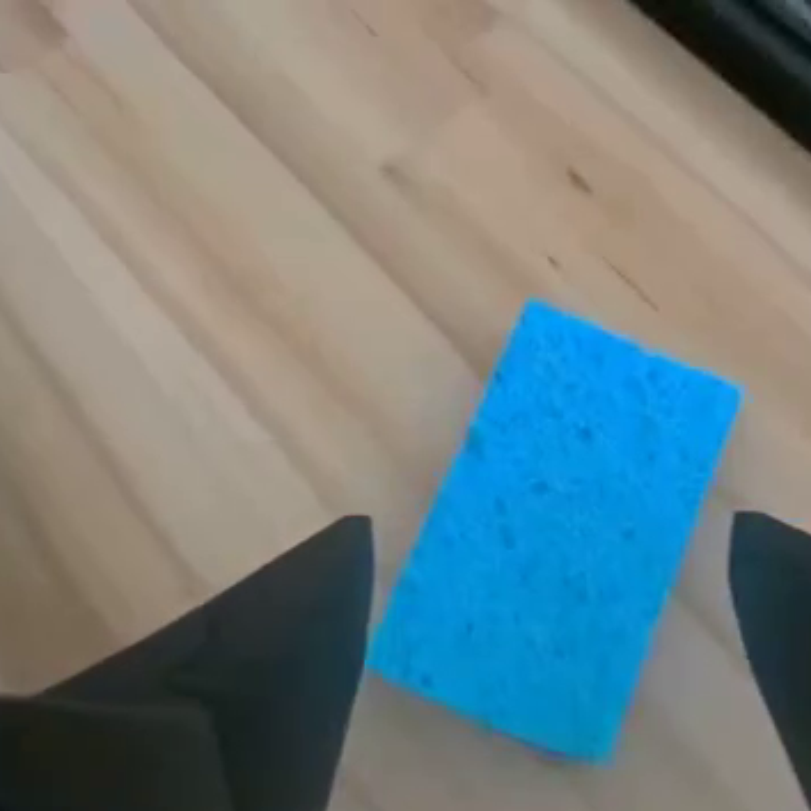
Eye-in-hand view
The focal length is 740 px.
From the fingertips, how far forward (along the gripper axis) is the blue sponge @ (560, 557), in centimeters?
6.1 centimetres.
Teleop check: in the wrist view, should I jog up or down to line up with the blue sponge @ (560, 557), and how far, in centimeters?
4.0 centimetres down.
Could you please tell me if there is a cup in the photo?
No, there isn't.
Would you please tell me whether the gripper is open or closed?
The gripper is open, with a wide gap between its fingers.
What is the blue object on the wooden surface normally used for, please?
Cleaning and wiping surfaces or dishes.
